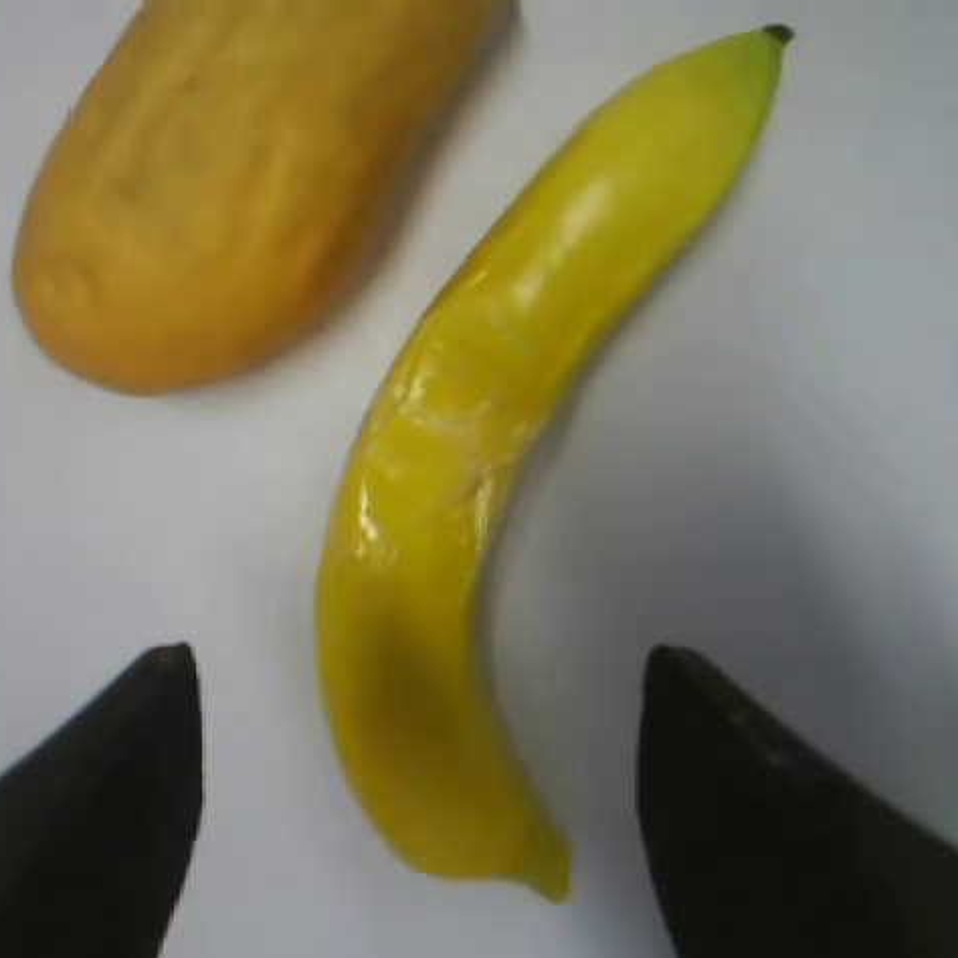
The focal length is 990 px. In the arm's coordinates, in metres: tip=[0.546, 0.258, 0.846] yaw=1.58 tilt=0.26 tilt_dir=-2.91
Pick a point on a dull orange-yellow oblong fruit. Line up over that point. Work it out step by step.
Dull orange-yellow oblong fruit: at (233, 182)
Spot straight below the gripper: (433, 596)
Error right in the picture ≈ -0.032 m
Error up in the picture ≈ 0.071 m
Picture right, in the arm's axes = (cos(yaw), sin(yaw)) = (cos(1.58), sin(1.58)) = (-0.009, 1.000)
Picture up, in the arm's axes = (-sin(yaw), cos(yaw)) = (-1.000, -0.009)
Move = error right · picture right + error up · picture up = -0.032 · (-0.009, 1.000) + 0.071 · (-1.000, -0.009) = (-0.071, -0.033) m
New position = tip + move = (0.546, 0.258) + (-0.071, -0.033) = (0.475, 0.225) m
Distance to move = √((-0.071)² + (-0.033)²) = 0.078 m
Lined up already (within 0.02 m)? 0.078 ≥ 0.02, so no
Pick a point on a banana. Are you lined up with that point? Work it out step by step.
Banana: at (455, 486)
Spot straight below the gripper: (433, 596)
Error right in the picture ≈ 0.004 m
Error up in the picture ≈ 0.020 m
Picture right, in the arm's axes = (cos(yaw), sin(yaw)) = (cos(1.58), sin(1.58)) = (-0.009, 1.000)
Picture up, in the arm's axes = (-sin(yaw), cos(yaw)) = (-1.000, -0.009)
Move = error right · picture right + error up · picture up = 0.004 · (-0.009, 1.000) + 0.020 · (-1.000, -0.009) = (-0.020, 0.004) m
New position = tip + move = (0.546, 0.258) + (-0.020, 0.004) = (0.526, 0.262) m
Distance to move = √((-0.020)² + 0.004²) = 0.02040 m
Lined up (within 0.02 m)? 0.02040 ≥ 0.02, so no
